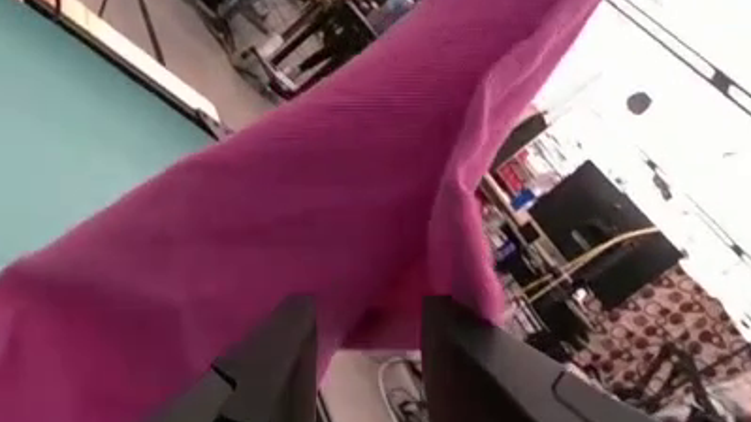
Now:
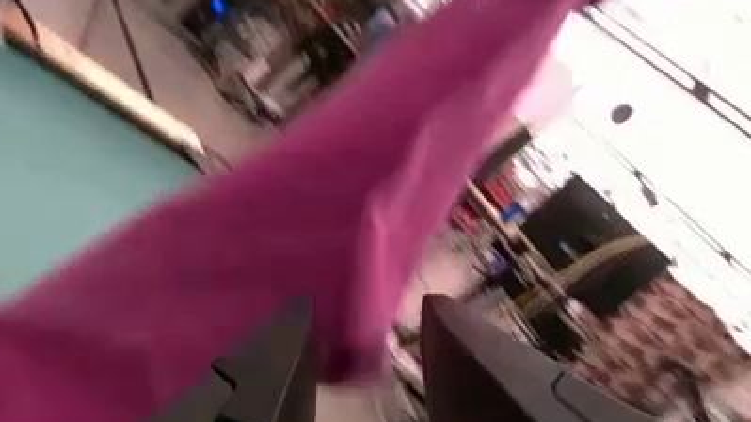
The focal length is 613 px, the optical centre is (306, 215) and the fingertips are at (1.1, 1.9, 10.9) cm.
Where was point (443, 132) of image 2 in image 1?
[494, 93]
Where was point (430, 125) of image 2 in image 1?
[483, 83]
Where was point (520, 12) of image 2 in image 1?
out of view
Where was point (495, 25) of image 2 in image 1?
out of view
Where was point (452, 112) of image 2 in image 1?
[511, 66]
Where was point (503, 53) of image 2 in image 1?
[557, 9]
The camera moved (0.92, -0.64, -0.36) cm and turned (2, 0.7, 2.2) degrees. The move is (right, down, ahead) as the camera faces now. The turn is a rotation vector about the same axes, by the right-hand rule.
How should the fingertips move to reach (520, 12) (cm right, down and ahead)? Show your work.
In image 1: out of view, so can't triangulate
Estimated depth: about 13.3 cm
Right of the camera = (x - centre x) * depth / focal length = (520 - 306) * 13.3 / 613 = 4.6 cm
Down from the camera = (y - centre y) * depth / focal length = (12 - 215) * 13.3 / 613 = -4.4 cm
Offset = (right, down, depth) - fingertips = (4.6, -4.4, 13.3) - (1.1, 1.9, 10.9) = (3.5, -6.3, 2.4) cm
Between the fingers? no
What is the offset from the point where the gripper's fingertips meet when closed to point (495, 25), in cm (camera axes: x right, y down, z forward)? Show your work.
In image 1: out of view, so can't triangulate
Estimated depth: about 13.3 cm
Right of the camera = (x - centre x) * depth / focal length = (495 - 306) * 13.3 / 613 = 4.1 cm
Down from the camera = (y - centre y) * depth / focal length = (25 - 215) * 13.3 / 613 = -4.1 cm
Offset = (right, down, depth) - fingertips = (4.1, -4.1, 13.3) - (1.1, 1.9, 10.9) = (3.0, -6.0, 2.4) cm
Between the fingers? no
